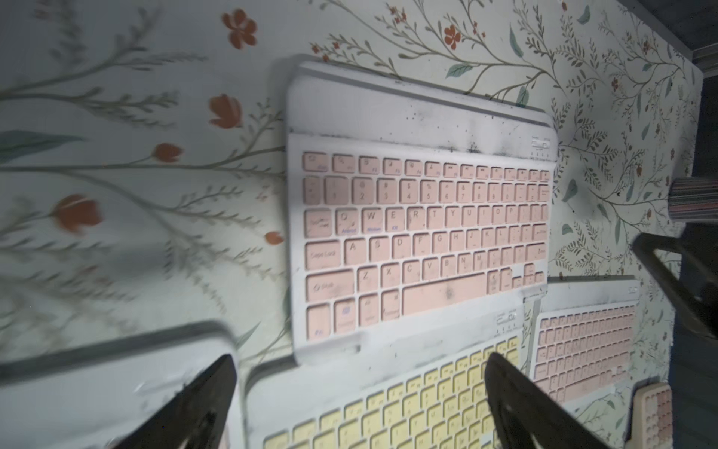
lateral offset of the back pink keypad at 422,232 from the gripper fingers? Right: 1.8 inches
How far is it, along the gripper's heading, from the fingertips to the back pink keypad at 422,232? Approx. 3.8 inches
